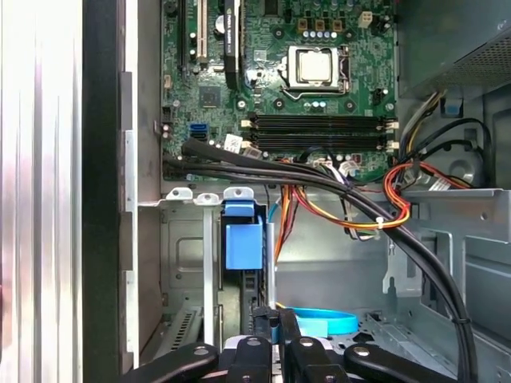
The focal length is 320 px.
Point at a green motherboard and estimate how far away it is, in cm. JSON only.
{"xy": [286, 37], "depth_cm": 33.0}
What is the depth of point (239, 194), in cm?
18.6
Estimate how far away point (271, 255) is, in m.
0.196
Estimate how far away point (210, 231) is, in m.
0.187
